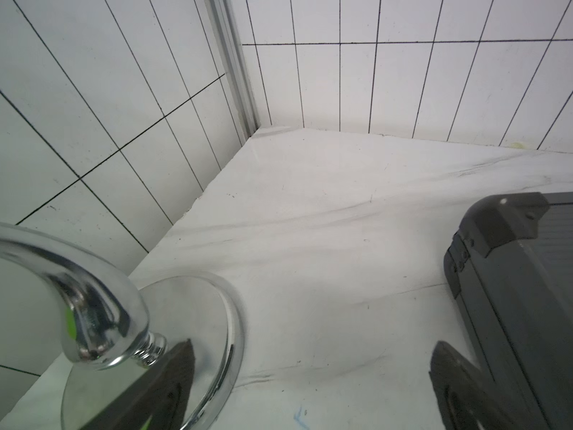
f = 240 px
Input: How far is it from the case located at [563, 297] over to the spot at [107, 273]?
Output: 10.9 inches
Input: closest to cam between the spot at [107, 273] and the spot at [527, 104]?
Output: the spot at [107, 273]
Input: Which is closer to where the photo was taken from, the case located at [563, 297] or the spot at [122, 81]?
Output: the case located at [563, 297]
Input: Camera distance of the spot at [197, 176]?
Output: 17.3 inches
Input: Can you tell how far the spot at [51, 254] is from the camera?
Output: 5.6 inches
Input: How far do you reckon the spot at [197, 176] is from the spot at [527, 104]?
Output: 20.5 inches
